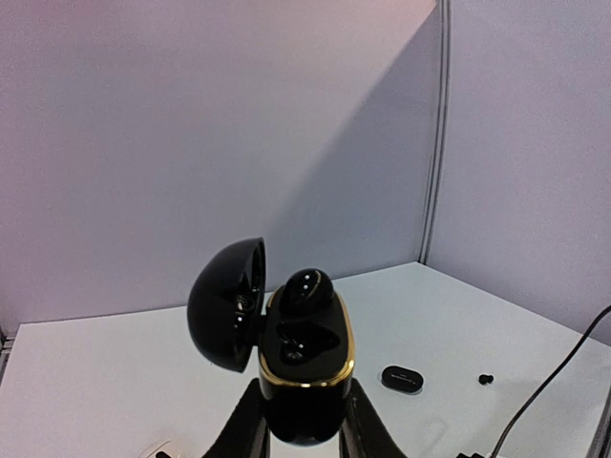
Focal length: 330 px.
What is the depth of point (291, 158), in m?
0.701
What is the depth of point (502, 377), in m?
0.456
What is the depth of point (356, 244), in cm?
88.0
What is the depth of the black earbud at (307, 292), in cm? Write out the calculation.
Physical size ≈ 1.4 cm
Opposite edges: (282, 292), (333, 292)
Apparent size = 333 − 282 = 51 px
Distance = focal length × physical size ÷ apparent size = 330 × 1.4 ÷ 51 = 9.1 cm
